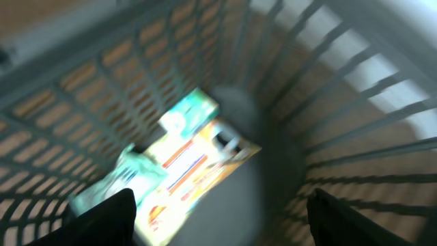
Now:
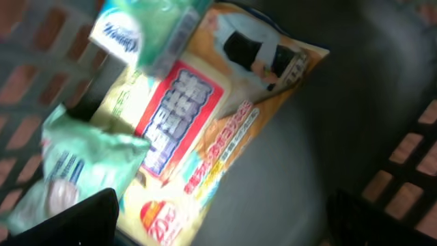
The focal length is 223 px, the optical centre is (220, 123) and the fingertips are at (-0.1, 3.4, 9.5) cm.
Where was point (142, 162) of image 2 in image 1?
[162, 181]
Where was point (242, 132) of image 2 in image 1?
[214, 176]
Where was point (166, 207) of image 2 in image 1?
[166, 209]
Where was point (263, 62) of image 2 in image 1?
[230, 147]
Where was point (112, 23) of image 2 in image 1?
[173, 116]
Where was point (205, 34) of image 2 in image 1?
[208, 128]
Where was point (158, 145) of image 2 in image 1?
[172, 174]
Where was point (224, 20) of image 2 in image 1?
[218, 125]
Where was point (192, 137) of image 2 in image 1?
[190, 174]
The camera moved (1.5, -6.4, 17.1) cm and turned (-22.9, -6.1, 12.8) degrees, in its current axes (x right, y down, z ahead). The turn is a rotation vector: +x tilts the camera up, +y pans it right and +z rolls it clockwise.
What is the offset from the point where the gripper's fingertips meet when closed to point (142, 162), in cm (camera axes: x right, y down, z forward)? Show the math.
Same point in image 1: (162, 181)
Lens distortion: small
Without the rotation = (162, 181) rotated by (22.9, 6.1, -12.8) degrees = (192, 99)
Disparity in y = 99 - 162 = -63 px
Pixels from centre = 99 - 123 = -24 px
Depth = (focal length * move down - pixels from centre * move ahead) / disparity = (223 * (-6.4) - (-24) * 17.1) / (-63) = (-1427.2 - (-410.4)) / (-63) = -1016.8 / (-63) = 16.1 cm
Right of the camera = (x - centre x) * depth / focal length = (142 - 220) * 16.1 / 223 = -5.6 cm
Down from the camera = (y - centre y) * depth / focal length = (162 - 123) * 16.1 / 223 = 2.8 cm
Offset = (right, down, depth) - fingertips = (-5.6, 2.8, 16.1) - (-0.1, 3.4, 9.5) = (-5.5, -0.6, 6.6) cm
Between the fingers? no
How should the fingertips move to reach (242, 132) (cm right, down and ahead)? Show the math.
Same point in image 1: (214, 176)
Lens distortion: small
Without the rotation = (214, 176) rotated by (22.9, 6.1, -12.8) degrees = (240, 84)
Disparity in y = 84 - 132 = -48 px
Pixels from centre = 84 - 123 = -39 px
Depth = (focal length * move down - pixels from centre * move ahead) / disparity = (223 * (-6.4) - (-39) * 17.1) / (-48) = (-1427.2 - (-666.9)) / (-48) = -760.3 / (-48) = 15.8 cm
Right of the camera = (x - centre x) * depth / focal length = (242 - 220) * 15.8 / 223 = 1.6 cm
Down from the camera = (y - centre y) * depth / focal length = (132 - 123) * 15.8 / 223 = 0.6 cm
Offset = (right, down, depth) - fingertips = (1.6, 0.6, 15.8) - (-0.1, 3.4, 9.5) = (1.7, -2.8, 6.3) cm
Between the fingers? no
